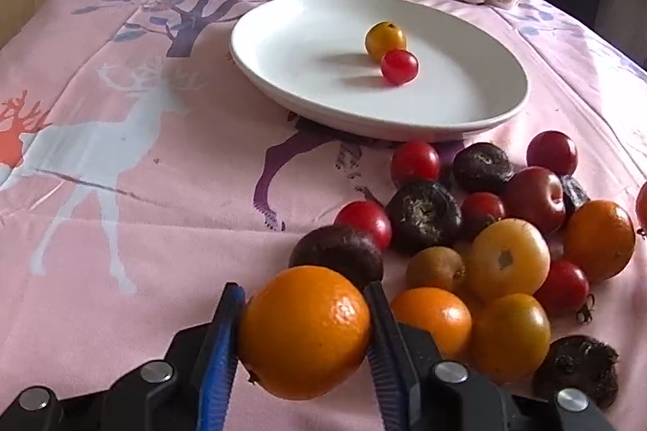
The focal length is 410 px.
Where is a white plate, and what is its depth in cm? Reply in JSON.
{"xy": [302, 51], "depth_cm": 36.1}
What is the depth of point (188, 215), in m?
0.221
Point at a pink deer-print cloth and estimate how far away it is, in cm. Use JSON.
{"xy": [112, 174], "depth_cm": 24.0}
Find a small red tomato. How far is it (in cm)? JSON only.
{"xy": [365, 216], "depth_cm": 19.7}
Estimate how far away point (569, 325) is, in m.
0.172
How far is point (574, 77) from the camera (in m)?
0.396
